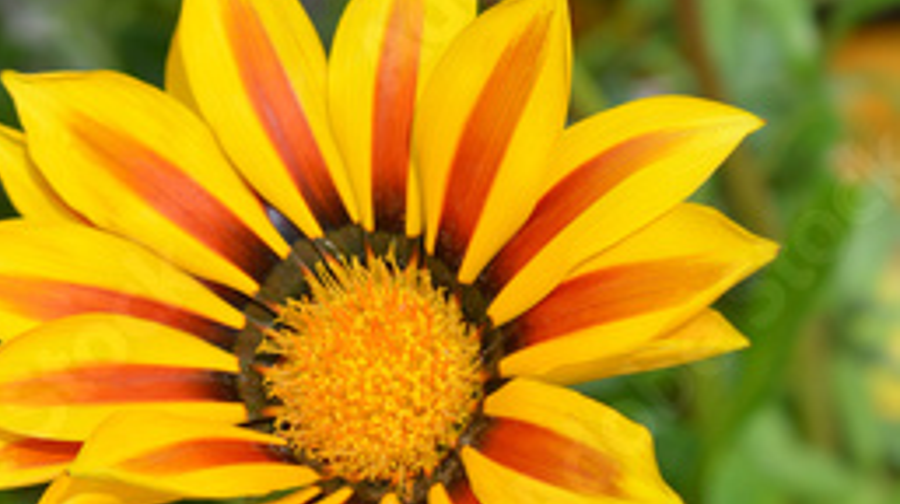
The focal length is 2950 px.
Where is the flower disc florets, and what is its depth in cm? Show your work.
Pixel: (372, 372)
Edge pixels: (348, 260), (404, 498)
Size in the image = √((404 − 348)² + (498 − 260)²) = 244 px
Physical size ≈ 2.3 cm
Depth = focal length × physical size ÷ size in the image = 2950 × 2.3 ÷ 244 = 27.8 cm
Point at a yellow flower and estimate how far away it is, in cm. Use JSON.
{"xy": [344, 316], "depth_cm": 27.8}
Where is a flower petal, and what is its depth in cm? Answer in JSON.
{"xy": [68, 281], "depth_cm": 26.5}
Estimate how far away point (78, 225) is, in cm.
26.6
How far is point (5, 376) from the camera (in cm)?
26.0
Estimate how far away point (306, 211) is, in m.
0.279
